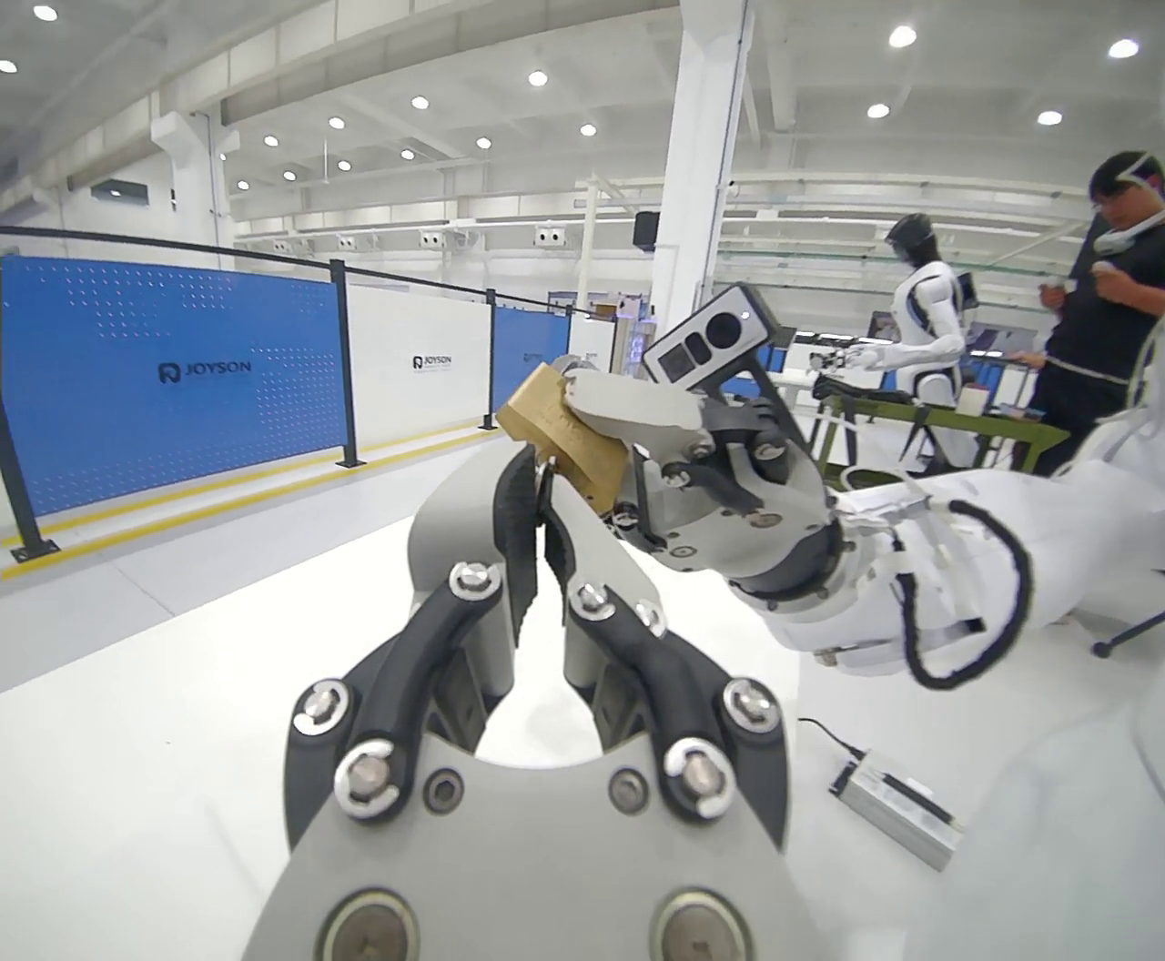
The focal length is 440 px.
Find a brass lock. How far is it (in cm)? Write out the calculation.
Location: (556, 426)
Endpoints: (517, 389), (621, 481)
Size in pixels = sqrt((621 - 517)^2 + (481 - 389)^2) = 139 px
Actual size: about 4.4 cm
Depth = focal length * actual size / size in pixels = 440 * 4.4 / 139 = 13.9 cm
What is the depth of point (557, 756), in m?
0.349
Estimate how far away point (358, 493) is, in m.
2.250
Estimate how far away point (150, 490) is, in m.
1.788
